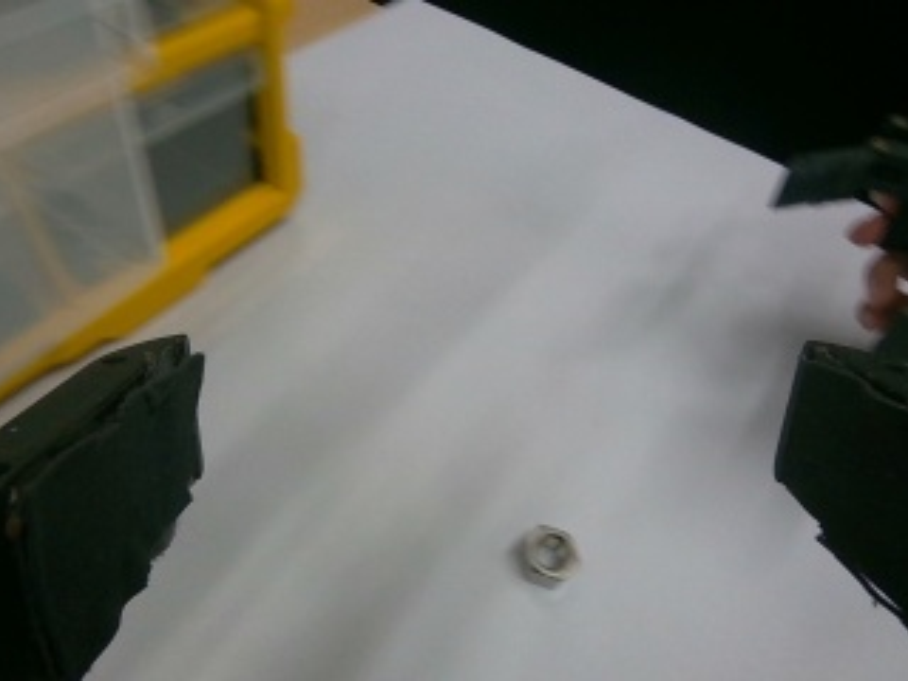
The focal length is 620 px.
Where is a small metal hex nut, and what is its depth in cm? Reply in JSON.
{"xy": [549, 546], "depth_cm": 25.5}
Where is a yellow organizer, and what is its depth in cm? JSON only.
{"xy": [234, 32], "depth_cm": 25.8}
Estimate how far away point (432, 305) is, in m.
0.332
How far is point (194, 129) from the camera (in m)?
0.278
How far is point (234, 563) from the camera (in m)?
0.240
